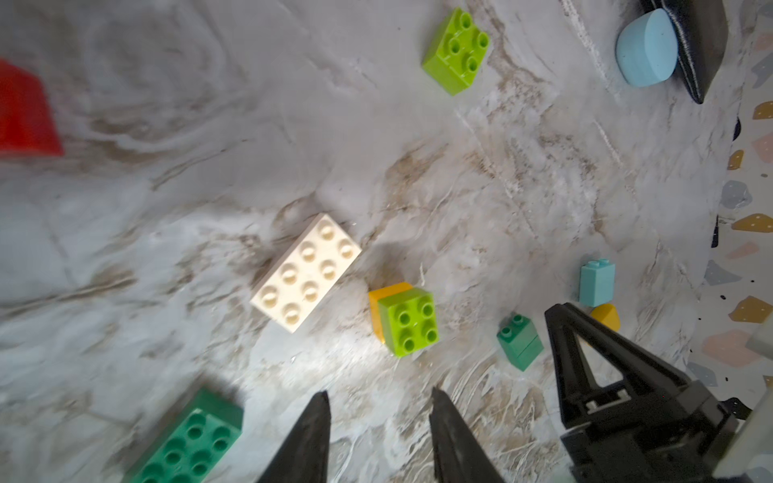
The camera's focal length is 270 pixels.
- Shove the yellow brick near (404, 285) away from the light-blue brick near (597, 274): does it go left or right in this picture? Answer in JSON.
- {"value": "left"}
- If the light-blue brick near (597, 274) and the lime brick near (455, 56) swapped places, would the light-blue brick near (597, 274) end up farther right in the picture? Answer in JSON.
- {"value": "no"}
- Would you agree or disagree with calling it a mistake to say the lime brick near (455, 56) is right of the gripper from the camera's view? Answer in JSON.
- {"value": "disagree"}
